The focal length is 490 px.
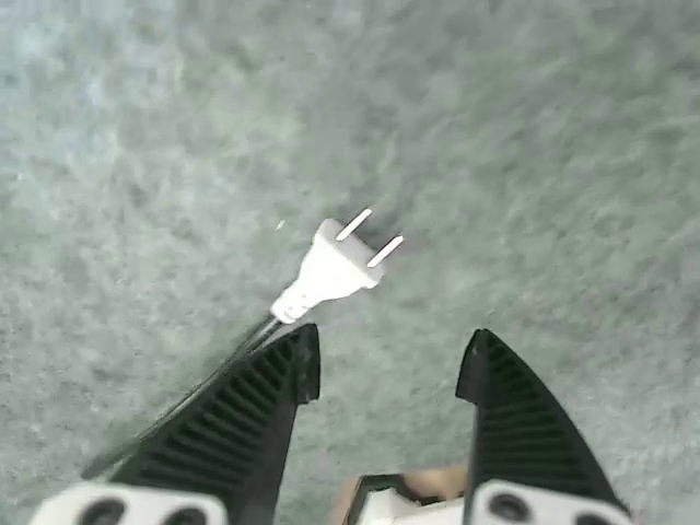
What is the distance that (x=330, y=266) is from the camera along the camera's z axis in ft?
0.489

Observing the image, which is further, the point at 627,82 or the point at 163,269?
the point at 163,269

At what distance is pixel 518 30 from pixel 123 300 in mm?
149

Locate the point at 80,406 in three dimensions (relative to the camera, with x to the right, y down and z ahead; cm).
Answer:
(-11.0, 5.6, 19.3)

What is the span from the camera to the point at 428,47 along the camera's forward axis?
0.435 feet

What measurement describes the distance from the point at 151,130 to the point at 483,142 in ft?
0.316

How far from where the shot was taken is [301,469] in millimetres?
210

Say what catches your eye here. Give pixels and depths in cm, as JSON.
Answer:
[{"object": "white two-prong plug", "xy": [340, 263], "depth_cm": 14.7}, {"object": "grey carpet", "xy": [546, 130], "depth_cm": 14.2}]

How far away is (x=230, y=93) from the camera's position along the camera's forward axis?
5.44 inches

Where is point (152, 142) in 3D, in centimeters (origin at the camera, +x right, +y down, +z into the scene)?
(-6.1, -3.5, 14.5)

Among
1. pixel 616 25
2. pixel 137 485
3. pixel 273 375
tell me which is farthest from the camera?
pixel 616 25

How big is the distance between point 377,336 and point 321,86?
87mm

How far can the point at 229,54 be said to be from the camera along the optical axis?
0.438ft

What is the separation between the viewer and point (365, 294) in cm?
16.9

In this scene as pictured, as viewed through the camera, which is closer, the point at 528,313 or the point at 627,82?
the point at 627,82

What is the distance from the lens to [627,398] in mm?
189

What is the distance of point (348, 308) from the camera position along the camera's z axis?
0.562 feet

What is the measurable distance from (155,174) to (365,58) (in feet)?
0.233
